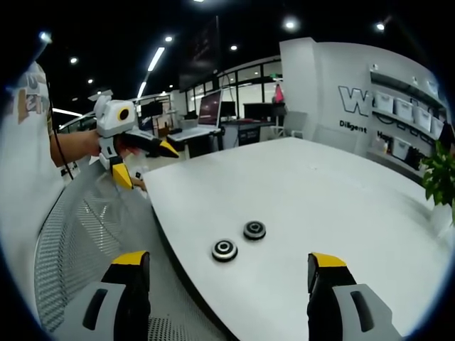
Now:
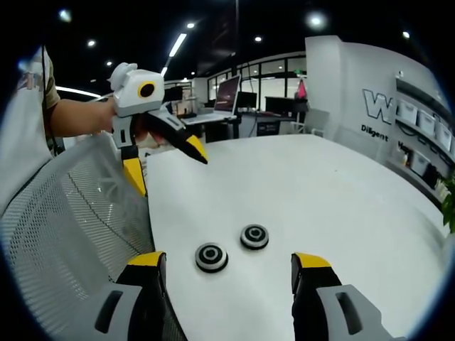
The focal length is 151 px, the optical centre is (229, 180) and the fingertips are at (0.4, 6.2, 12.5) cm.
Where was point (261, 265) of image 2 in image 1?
[264, 251]
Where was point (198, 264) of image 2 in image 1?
[214, 256]
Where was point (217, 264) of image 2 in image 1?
[230, 254]
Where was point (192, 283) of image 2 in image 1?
[211, 271]
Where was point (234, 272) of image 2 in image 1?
[244, 260]
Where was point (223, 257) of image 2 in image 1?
[234, 248]
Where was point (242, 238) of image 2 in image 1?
[244, 232]
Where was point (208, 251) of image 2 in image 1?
[222, 245]
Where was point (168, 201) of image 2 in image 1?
[173, 210]
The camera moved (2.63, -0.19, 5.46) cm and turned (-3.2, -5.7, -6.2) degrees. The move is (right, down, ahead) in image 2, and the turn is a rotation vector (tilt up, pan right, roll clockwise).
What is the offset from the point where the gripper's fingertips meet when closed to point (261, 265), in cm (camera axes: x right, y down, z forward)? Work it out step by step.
Match in image 1: (264, 251)
Lens distortion: too large to triangulate
Estimated depth ≈ 18.2 cm
Right of the camera ≈ 4.5 cm
Down from the camera ≈ 11.8 cm
Offset = (right, down, depth) - fingertips = (4.5, 11.8, 18.2) - (0.4, 6.2, 12.5) = (4.1, 5.6, 5.7) cm
Between the fingers? no
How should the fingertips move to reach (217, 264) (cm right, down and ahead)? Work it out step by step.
Match in image 1: (230, 254)
Lens distortion: large, but it mostly cancels out here
Without the rotation = (230, 254) rotated by (3.2, 5.7, 6.2) degrees = (237, 245)
Shift in x = 237 - 217 = 20 px
Pixels from centre = 237 - 229 = 8 px
Depth = (focal length * move right - pixels from centre * move ahead) / shift = (151 * 2.63 - 8 * 5.46) / 20 = (397.13 - 43.68) / 20 = 353.45 / 20 = 17.7 cm
Right of the camera ≈ -1.6 cm
Down from the camera ≈ 11.2 cm
Offset = (right, down, depth) - fingertips = (-1.6, 11.2, 17.7) - (0.4, 6.2, 12.5) = (-2.0, 5.0, 5.2) cm
Between the fingers? no
